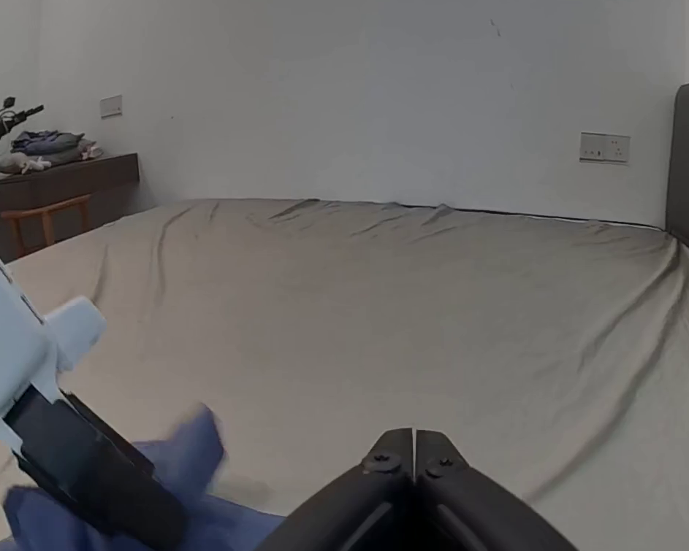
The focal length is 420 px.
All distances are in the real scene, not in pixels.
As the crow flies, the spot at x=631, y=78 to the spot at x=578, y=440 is 129.7 cm.
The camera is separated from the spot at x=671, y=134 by 105.2 cm.
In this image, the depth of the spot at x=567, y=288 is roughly 70.7 cm.
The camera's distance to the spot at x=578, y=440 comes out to 35.3 cm.
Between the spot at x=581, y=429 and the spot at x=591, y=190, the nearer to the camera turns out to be the spot at x=581, y=429.
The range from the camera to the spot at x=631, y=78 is 104.7 cm.
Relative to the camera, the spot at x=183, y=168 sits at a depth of 177.2 cm.
